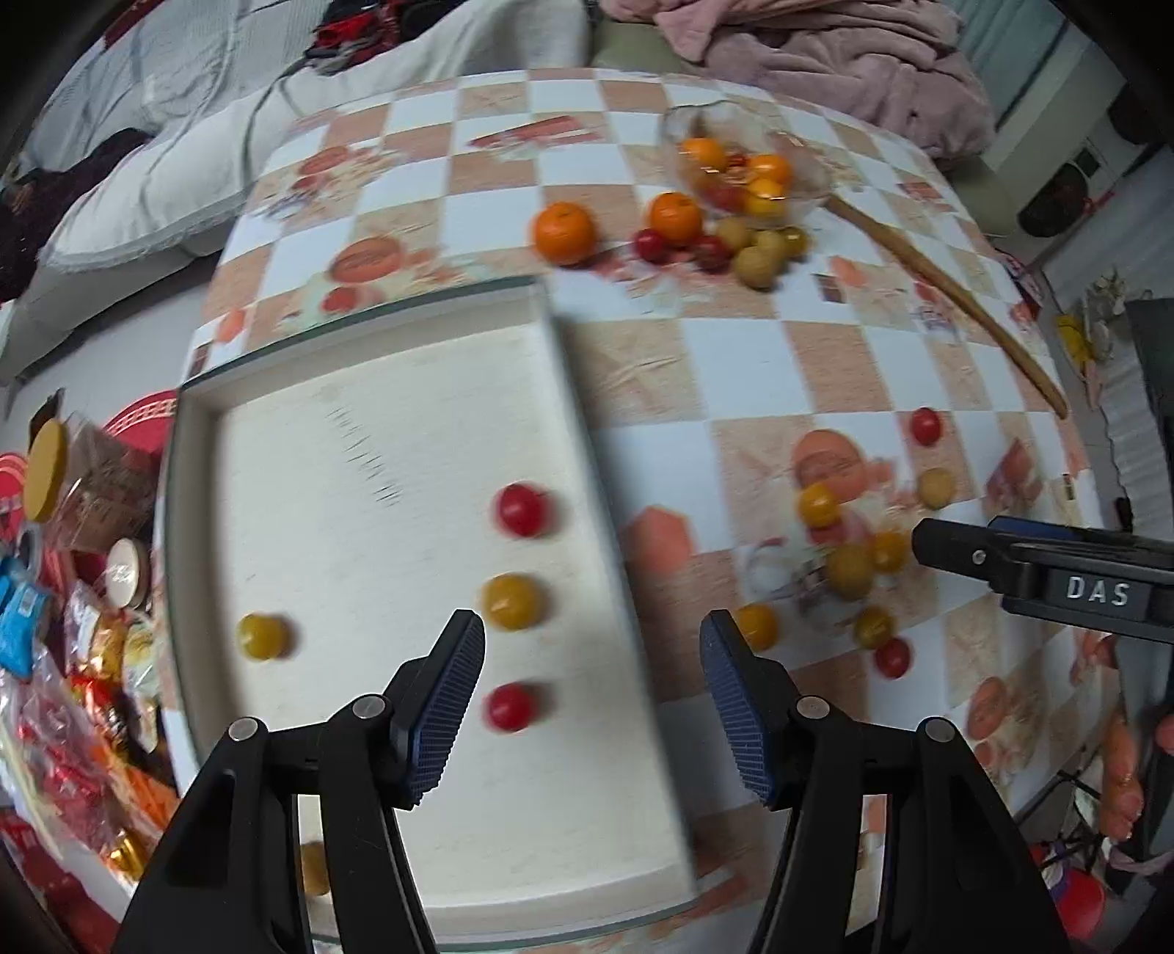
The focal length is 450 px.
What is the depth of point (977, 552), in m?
0.114
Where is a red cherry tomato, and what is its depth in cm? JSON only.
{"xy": [511, 704], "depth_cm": 15.9}
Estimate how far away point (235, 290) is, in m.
0.218
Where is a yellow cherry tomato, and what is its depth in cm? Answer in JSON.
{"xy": [511, 601], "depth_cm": 16.7}
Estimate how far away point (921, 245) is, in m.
0.287
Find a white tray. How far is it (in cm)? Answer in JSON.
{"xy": [548, 829], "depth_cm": 16.0}
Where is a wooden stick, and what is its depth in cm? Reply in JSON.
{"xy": [886, 236], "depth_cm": 26.9}
